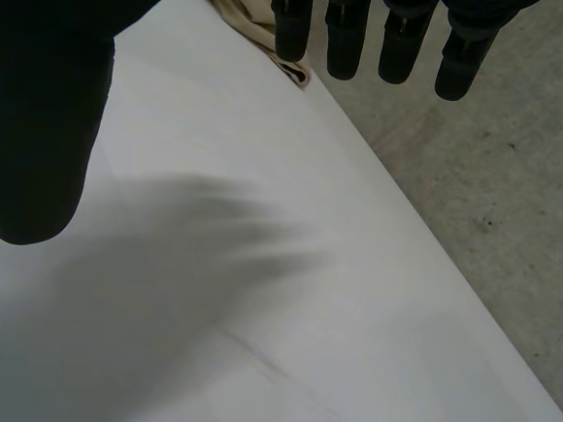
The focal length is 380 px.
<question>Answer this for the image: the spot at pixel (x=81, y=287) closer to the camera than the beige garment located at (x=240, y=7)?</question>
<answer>yes</answer>
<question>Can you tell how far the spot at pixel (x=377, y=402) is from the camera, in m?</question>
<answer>Roughly 0.227 m.</answer>
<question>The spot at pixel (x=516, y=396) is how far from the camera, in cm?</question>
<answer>Approximately 42.2 cm.</answer>
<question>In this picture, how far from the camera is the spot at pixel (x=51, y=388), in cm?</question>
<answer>Maybe 11.5 cm.</answer>
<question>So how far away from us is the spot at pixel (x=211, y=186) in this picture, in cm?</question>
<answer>Roughly 23.7 cm.</answer>
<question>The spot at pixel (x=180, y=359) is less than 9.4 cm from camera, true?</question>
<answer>no</answer>
